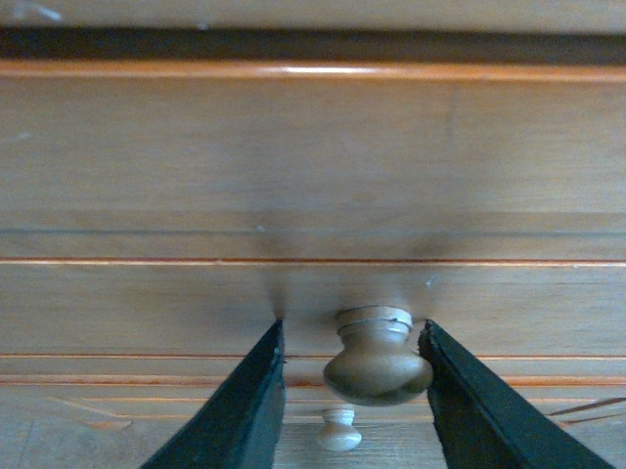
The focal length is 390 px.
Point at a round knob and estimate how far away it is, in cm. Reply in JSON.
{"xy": [377, 370], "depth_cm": 8.1}
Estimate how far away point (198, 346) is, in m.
0.115
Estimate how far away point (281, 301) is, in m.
0.085
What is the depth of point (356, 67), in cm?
3.7
